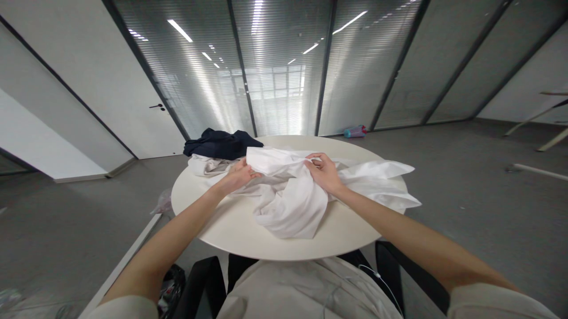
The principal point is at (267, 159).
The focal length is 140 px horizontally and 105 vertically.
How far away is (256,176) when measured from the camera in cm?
41.4

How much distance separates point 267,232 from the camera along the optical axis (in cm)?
29.4

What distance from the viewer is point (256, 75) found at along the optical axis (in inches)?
145.23

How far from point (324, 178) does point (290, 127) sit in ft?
22.703

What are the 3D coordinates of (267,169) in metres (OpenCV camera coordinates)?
(-0.001, 0.035, 0.373)

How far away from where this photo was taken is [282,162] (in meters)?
0.361

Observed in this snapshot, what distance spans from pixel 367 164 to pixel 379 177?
89 mm

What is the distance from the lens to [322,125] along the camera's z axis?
9.157ft

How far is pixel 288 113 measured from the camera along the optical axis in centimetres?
700.9

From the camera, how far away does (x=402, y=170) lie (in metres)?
0.380

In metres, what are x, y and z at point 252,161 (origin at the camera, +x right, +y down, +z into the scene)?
(-0.040, 0.006, 0.364)

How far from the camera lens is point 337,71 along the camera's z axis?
305.5 cm

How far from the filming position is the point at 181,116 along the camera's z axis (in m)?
2.144

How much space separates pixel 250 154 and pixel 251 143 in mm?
284

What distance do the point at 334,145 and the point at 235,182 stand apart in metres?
0.553

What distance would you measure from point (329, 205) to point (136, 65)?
252.9 cm

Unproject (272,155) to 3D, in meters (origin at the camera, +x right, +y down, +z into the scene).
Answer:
(0.013, -0.014, 0.365)
